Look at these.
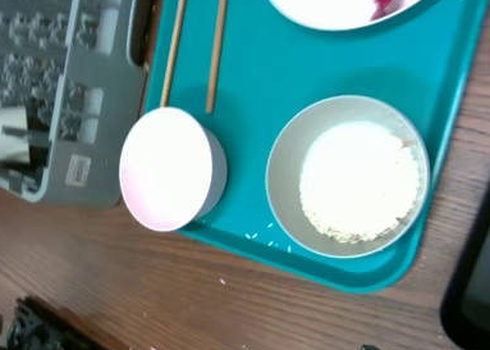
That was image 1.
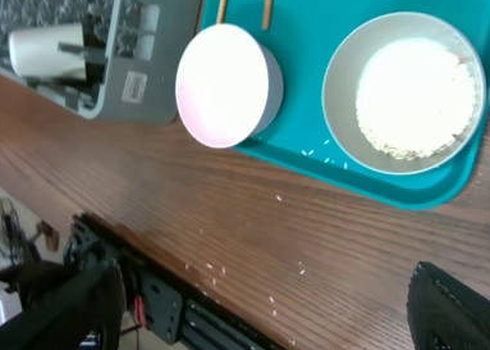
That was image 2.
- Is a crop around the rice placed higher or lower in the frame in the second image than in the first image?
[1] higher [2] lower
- 1
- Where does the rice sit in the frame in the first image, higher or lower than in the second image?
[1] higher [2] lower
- 2
